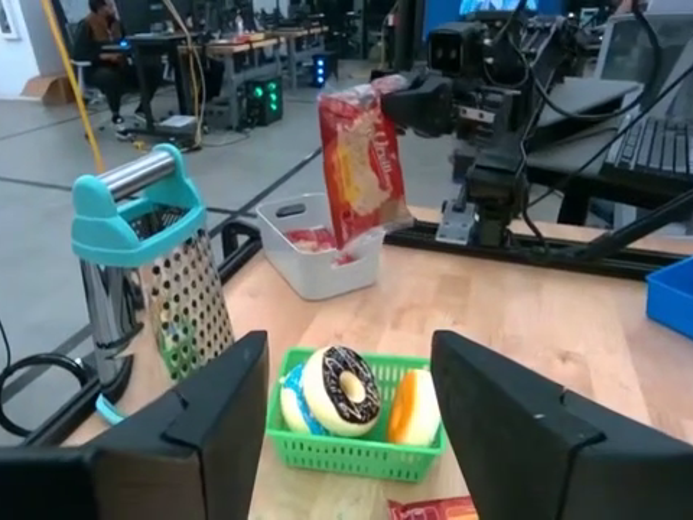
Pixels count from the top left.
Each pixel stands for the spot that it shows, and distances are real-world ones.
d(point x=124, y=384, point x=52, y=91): 6507 mm
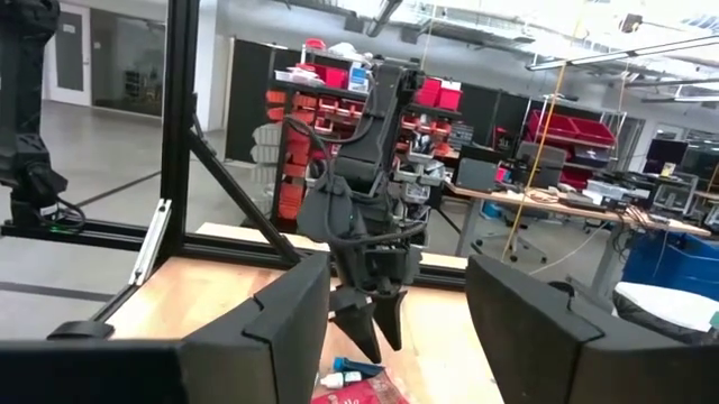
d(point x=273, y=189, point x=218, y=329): 2707 mm
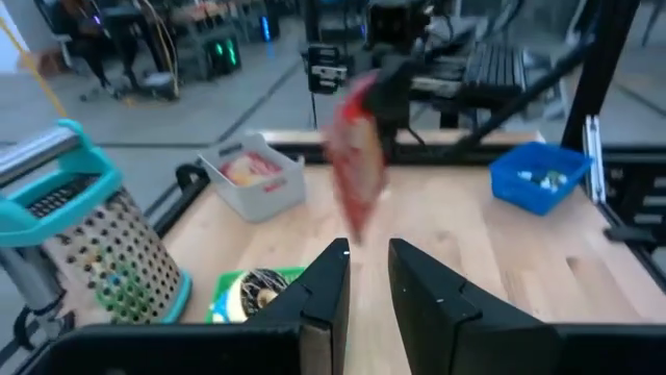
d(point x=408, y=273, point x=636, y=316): 464 mm
